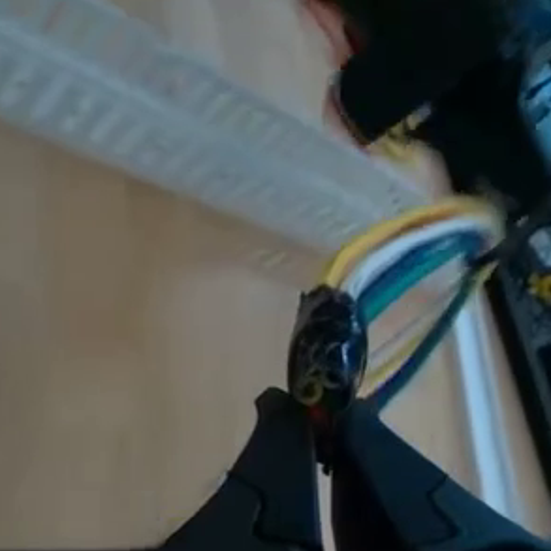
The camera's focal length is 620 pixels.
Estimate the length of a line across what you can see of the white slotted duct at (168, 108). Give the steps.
Physical size ≈ 6.6 cm
Edges: (141, 176), (189, 57)
Size in the image = √((189 - 141)² + (176 - 57)²) = 128 px
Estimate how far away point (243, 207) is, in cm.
35.4
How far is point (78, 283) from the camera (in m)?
0.27
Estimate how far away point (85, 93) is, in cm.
26.4
